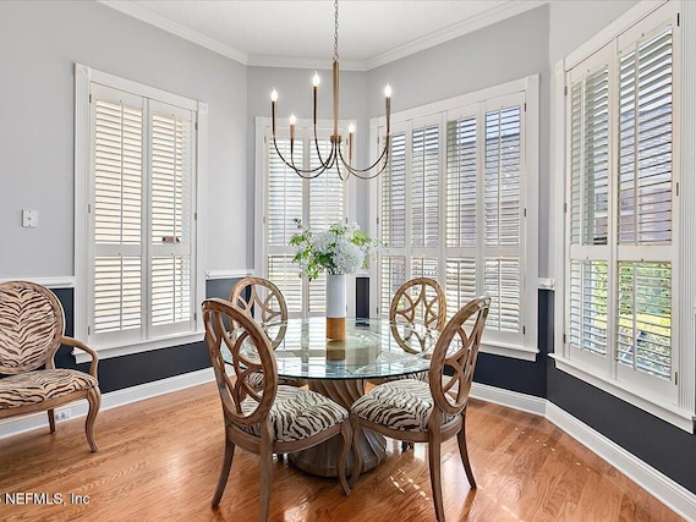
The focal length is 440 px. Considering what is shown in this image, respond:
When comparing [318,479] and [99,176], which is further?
[99,176]

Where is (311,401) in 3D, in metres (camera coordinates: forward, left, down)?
(2.14, 0.18, 0.68)

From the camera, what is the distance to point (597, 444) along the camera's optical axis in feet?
8.63

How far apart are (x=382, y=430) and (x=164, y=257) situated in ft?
8.17

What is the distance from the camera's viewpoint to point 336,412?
6.87ft

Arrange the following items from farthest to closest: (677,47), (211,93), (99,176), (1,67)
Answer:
(211,93), (99,176), (1,67), (677,47)

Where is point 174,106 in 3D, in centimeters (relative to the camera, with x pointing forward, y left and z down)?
(376, 147, -131)

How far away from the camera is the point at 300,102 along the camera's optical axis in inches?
170

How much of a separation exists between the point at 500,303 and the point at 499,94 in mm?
1636

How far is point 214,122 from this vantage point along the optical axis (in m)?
4.08

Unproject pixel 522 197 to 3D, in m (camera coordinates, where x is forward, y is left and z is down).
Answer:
(3.36, -1.32, -0.48)

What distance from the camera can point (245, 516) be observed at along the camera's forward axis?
2.00 meters

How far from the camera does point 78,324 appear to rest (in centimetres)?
317

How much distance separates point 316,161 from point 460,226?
1549mm

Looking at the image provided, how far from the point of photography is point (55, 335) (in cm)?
285

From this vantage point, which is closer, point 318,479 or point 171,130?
point 318,479

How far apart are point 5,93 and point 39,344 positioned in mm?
1599

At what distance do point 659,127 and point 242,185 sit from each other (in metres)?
3.34

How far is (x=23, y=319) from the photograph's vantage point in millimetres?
2747

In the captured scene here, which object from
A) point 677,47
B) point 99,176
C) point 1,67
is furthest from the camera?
point 99,176

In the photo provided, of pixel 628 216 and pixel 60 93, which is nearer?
pixel 628 216

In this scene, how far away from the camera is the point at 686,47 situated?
79.9 inches

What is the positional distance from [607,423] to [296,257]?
2035mm
